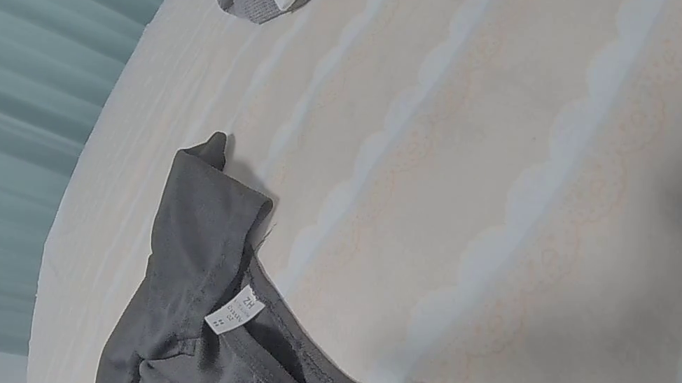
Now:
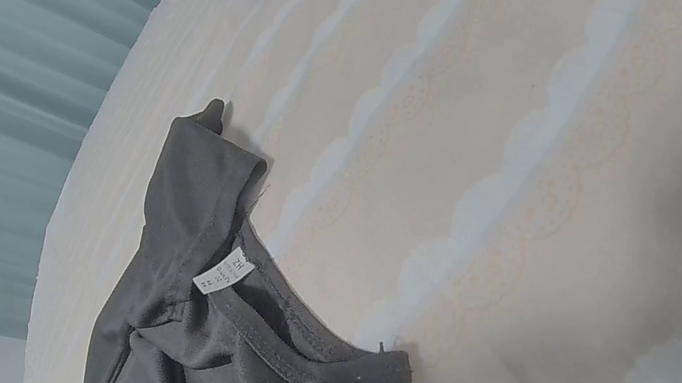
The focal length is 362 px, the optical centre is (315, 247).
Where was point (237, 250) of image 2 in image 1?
[247, 288]
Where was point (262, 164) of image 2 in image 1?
[269, 203]
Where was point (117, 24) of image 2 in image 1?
[110, 40]
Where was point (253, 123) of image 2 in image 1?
[257, 158]
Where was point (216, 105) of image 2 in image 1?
[218, 139]
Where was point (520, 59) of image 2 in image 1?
[522, 110]
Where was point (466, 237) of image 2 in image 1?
[471, 289]
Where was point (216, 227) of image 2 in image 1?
[224, 265]
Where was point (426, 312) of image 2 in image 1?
[434, 359]
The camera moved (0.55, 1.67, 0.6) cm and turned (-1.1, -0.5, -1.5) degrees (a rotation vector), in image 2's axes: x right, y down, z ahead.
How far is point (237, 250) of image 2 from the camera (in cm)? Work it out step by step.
Match in image 1: (247, 288)
Lens distortion: small
Without the rotation = (247, 288) rotated by (1.1, 0.5, 1.5) degrees = (249, 279)
Parallax in y = 279 − 250 = 29 px
Pixels from centre = 279 − 247 = 32 px
Depth = (focal length × move down − pixels from centre × move ahead) / parallax = (362 × 1.67 − 32 × 0.6) / 29 = (604.54 − 19.2) / 29 = 585.34 / 29 = 20.2 cm
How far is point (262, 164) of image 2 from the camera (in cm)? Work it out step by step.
Match in image 1: (269, 203)
Lens distortion: small
Without the rotation = (269, 203) rotated by (1.1, 0.5, 1.5) degrees = (273, 195)
Parallax in y = 195 − 164 = 31 px
Pixels from centre = 195 − 247 = -52 px
Depth = (focal length × move down − pixels from centre × move ahead) / parallax = (362 × 1.67 − (-52) × 0.6) / 31 = (604.54 − (-31.2)) / 31 = 635.74 / 31 = 20.5 cm
